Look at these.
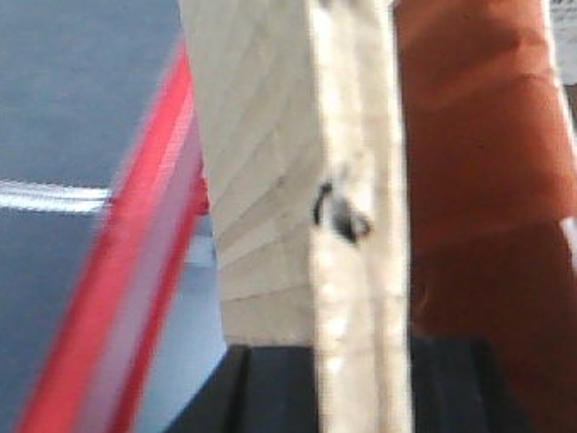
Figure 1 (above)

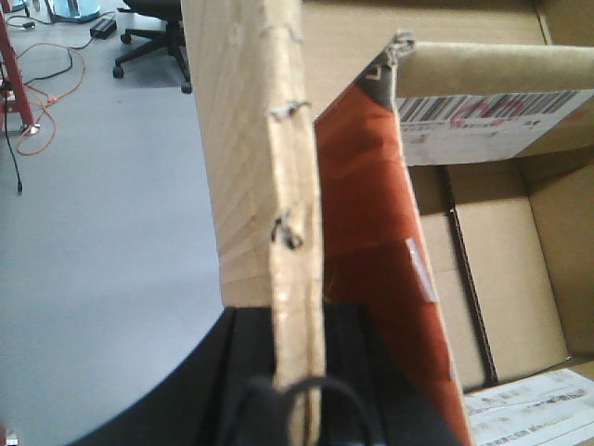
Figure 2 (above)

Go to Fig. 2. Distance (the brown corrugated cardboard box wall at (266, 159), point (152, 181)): 139 centimetres
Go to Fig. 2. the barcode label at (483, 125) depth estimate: 25 centimetres
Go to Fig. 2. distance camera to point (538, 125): 27 centimetres
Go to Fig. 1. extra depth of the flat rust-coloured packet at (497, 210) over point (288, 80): 6 centimetres
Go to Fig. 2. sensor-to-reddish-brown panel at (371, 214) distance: 17 centimetres
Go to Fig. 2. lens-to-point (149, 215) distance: 135 centimetres
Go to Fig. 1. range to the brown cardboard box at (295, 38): 9 centimetres
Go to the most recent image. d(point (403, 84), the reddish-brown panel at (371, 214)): 6 centimetres
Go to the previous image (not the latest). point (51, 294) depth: 55 centimetres
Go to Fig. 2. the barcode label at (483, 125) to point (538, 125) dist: 4 centimetres
